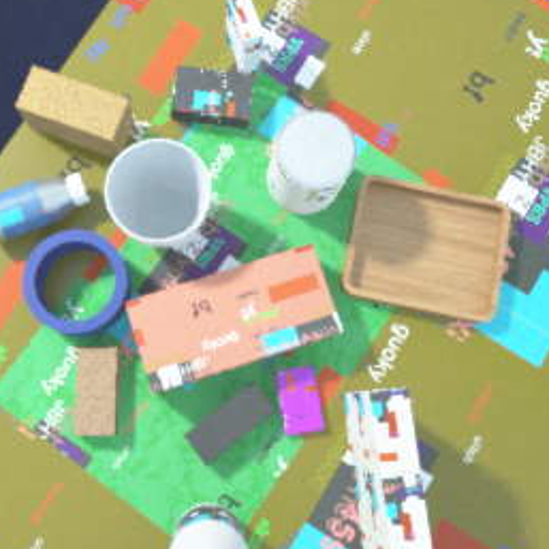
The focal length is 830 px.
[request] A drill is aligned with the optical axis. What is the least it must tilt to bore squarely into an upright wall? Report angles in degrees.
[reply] 80 deg
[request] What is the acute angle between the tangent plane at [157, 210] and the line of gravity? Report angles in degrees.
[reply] 90 deg
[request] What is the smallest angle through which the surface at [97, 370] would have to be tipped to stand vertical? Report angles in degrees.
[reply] 90 deg
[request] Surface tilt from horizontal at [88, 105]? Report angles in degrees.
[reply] 0 deg
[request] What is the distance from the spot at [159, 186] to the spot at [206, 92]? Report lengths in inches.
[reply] 4.1 inches
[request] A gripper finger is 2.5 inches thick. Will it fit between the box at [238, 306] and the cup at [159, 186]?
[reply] No
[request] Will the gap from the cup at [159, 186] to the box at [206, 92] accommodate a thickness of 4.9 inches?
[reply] No
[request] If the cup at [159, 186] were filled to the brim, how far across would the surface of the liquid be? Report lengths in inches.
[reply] 3.6 inches
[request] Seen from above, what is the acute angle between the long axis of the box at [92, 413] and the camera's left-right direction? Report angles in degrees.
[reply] 90 deg
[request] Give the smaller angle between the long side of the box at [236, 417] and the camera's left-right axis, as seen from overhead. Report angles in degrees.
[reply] 38 deg
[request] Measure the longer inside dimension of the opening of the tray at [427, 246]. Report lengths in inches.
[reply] 5.5 inches
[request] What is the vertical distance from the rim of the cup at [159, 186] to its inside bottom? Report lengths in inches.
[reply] 4.1 inches
